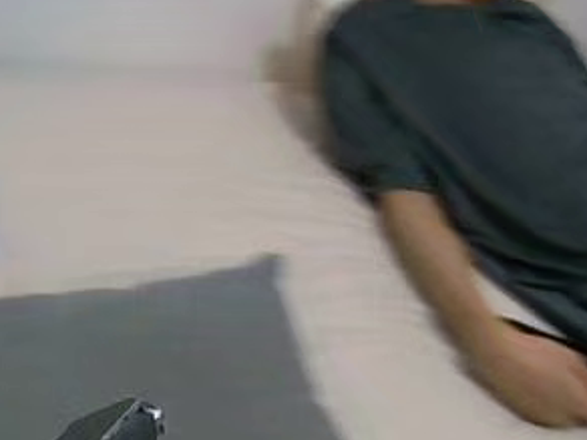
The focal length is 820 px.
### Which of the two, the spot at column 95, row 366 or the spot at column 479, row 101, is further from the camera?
The spot at column 479, row 101.

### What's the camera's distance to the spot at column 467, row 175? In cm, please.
94.7 centimetres.

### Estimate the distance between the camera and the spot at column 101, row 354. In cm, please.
49.5 centimetres.

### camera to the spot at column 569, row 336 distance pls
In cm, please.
87.7 centimetres.

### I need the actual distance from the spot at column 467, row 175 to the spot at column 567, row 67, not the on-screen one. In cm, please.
25.6 centimetres.

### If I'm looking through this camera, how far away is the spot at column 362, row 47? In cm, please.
101.1 centimetres.

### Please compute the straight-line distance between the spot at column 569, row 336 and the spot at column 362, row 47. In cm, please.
41.9 centimetres.

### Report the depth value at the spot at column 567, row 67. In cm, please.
108.2 centimetres.

